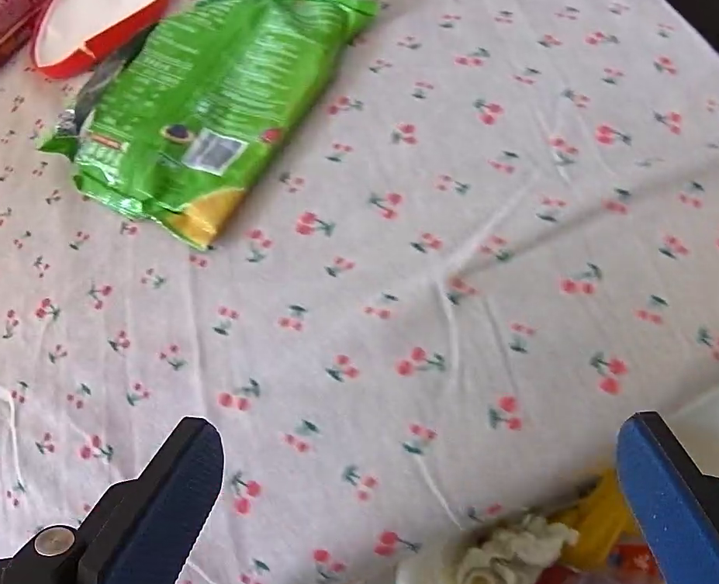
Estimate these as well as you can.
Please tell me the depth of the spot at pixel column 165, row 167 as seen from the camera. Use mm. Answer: 260 mm
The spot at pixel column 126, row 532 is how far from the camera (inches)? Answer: 2.9 in
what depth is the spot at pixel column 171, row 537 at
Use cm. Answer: 8.6 cm
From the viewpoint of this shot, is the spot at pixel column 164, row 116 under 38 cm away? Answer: yes
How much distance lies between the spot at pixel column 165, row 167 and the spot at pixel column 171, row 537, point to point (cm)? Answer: 21.7 cm
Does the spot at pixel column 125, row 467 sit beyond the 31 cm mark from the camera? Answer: no
